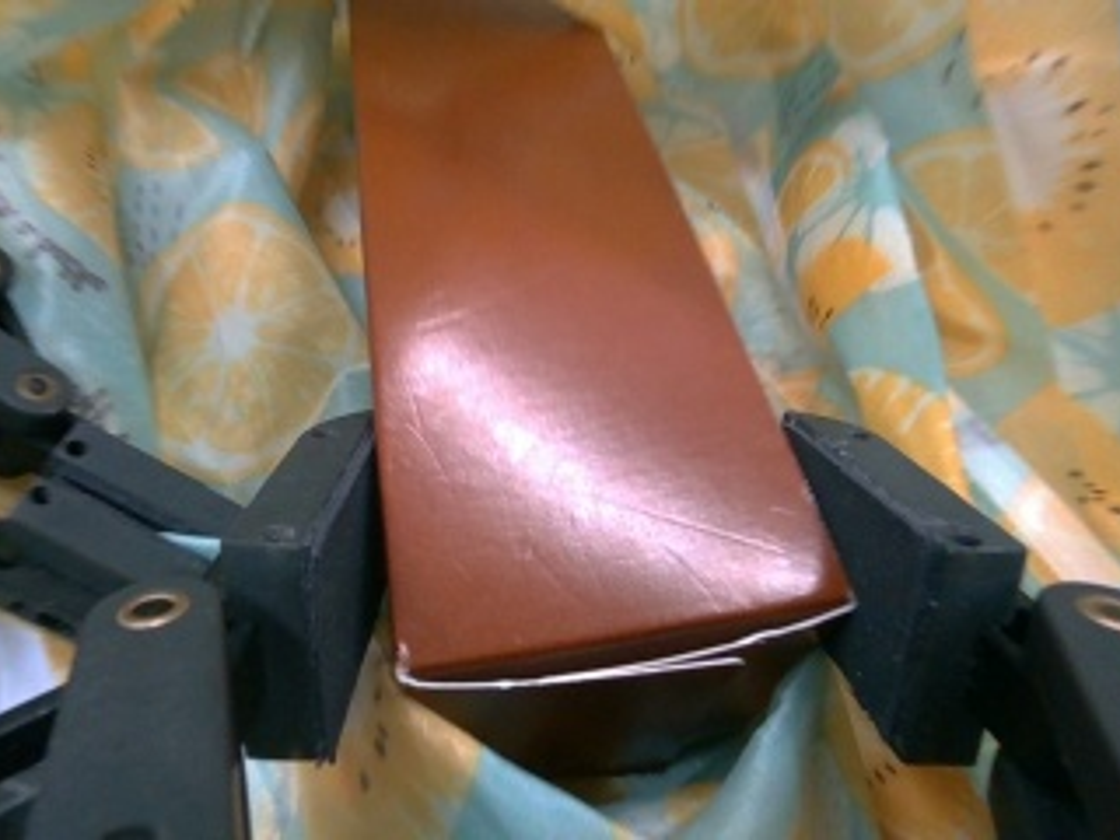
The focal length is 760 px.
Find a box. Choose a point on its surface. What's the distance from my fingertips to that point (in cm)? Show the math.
Where the fingertips would meet: at (572, 477), depth ≈ 11.2 cm
Box: at (561, 404), depth ≈ 8.5 cm
Forward = object depth − fingertip depth = 8.5 − 11.2 = -2.7 cm
Right of the fingertips ≈ -0.3 cm
Down from the fingertips ≈ -1.0 cm
Total distance = √(forward² + right² + down²) = √((-2.7)² + (-0.3)² + (-1.0)²) = 2.9 cm
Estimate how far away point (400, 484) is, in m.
0.08
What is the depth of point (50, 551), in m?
0.10
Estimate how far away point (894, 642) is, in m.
0.07
